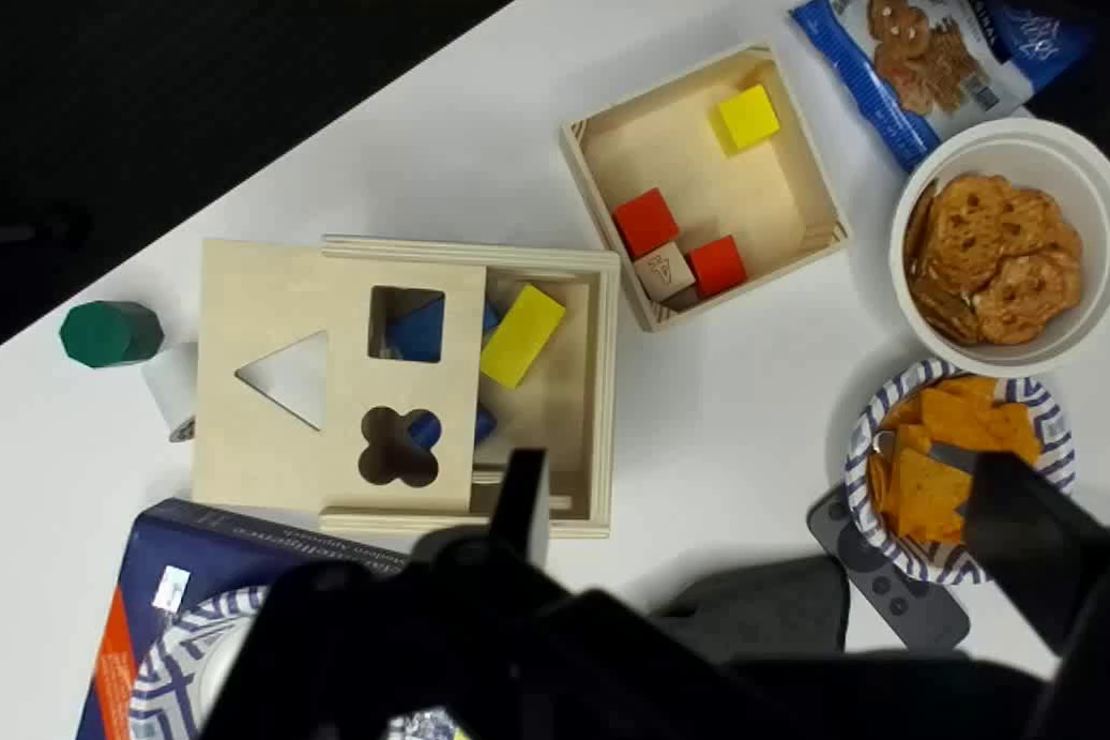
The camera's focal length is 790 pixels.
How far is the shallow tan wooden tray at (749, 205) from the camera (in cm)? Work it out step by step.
Actual size ≈ 14.4 cm
Opposite edges: (601, 233), (810, 137)
Size in pixels = sqrt((810 - 601)^2 + (233 - 137)^2) = 230 px
Depth = focal length * actual size / size in pixels = 790 * 14.4 / 230 = 49.5 cm
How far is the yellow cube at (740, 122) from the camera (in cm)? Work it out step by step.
Actual size ≈ 4.0 cm
Opposite edges: (715, 134), (774, 106)
Size in pixels = sqrt((774 - 715)^2 + (134 - 106)^2) = 65 px
Depth = focal length * actual size / size in pixels = 790 * 4.0 / 65 = 48.6 cm
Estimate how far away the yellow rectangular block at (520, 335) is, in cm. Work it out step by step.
Actual size ≈ 6.2 cm
Opposite edges: (491, 380), (548, 295)
Size in pixels = sqrt((548 - 491)^2 + (380 - 295)^2) = 102 px
Depth = focal length * actual size / size in pixels = 790 * 6.2 / 102 = 48.0 cm
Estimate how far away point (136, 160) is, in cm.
125.7
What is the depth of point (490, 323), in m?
0.481
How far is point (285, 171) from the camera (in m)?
0.497
